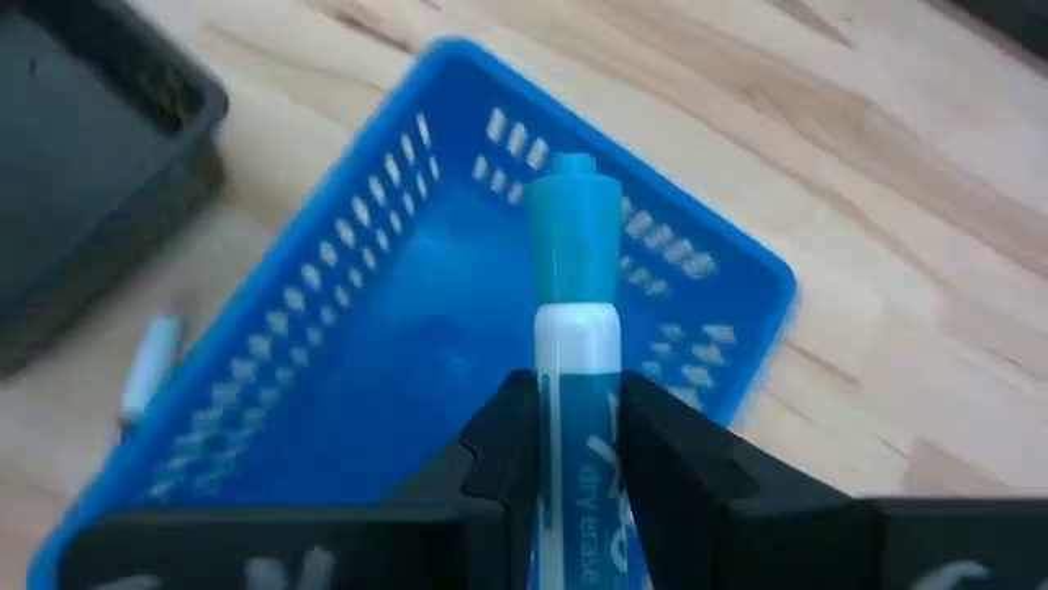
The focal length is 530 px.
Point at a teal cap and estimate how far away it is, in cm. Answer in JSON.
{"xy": [573, 197], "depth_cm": 9.1}
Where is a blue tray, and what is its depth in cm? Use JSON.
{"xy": [365, 341], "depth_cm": 17.2}
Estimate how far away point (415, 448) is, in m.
0.170
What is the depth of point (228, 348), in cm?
11.7
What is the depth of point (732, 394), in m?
0.136
